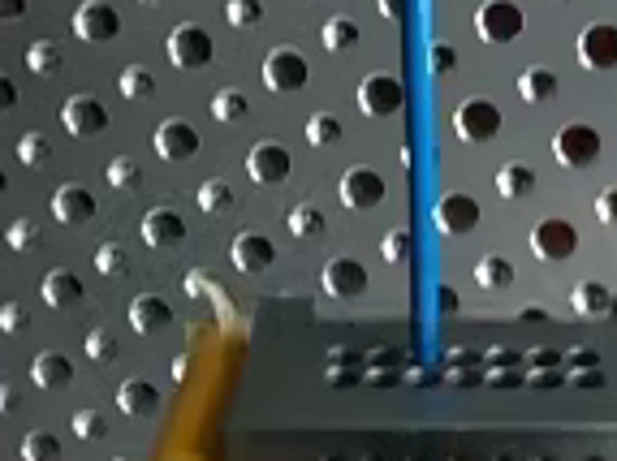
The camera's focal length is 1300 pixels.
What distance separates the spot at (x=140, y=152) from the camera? 27.5 centimeters.
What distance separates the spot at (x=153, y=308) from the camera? 28.9 centimeters.
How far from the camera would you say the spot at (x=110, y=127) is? 27.5 centimeters.
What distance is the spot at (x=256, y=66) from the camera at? 26.1 centimeters.
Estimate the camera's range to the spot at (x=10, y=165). 28.4 centimeters.
